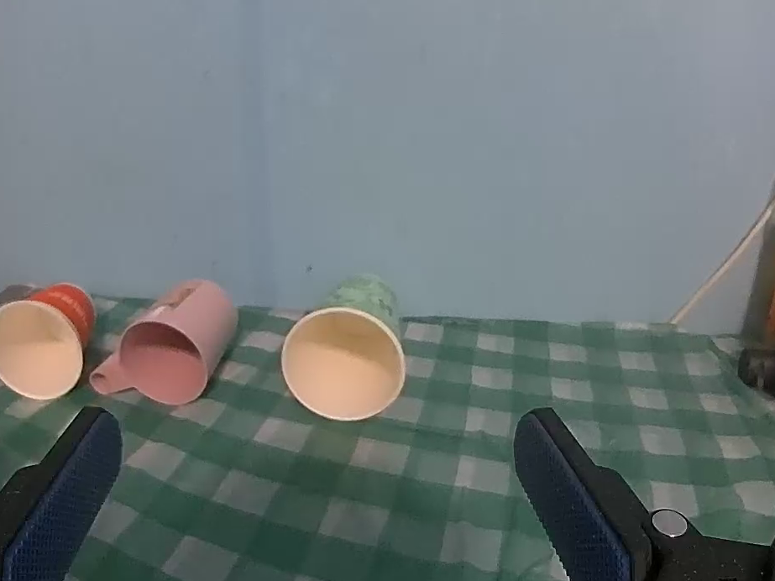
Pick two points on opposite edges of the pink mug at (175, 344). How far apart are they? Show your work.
Real size ≈ 10.9 cm
Edge pixels: (140, 391), (219, 287)
Size in the image = sqrt((219 - 140)^2 + (391 - 287)^2) = 131 px
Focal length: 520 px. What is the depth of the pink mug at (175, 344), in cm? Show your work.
Distance from the camera = focal length * real size / size in the image = 520 * 10.9 / 131 = 43.3 cm
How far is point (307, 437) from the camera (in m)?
0.348
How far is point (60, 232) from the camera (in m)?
0.571
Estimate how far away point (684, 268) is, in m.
0.420
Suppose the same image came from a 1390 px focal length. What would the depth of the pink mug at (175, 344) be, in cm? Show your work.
Distance from the camera = focal length * real size / size in the image = 1390 * 10.9 / 131 = 115.7 cm
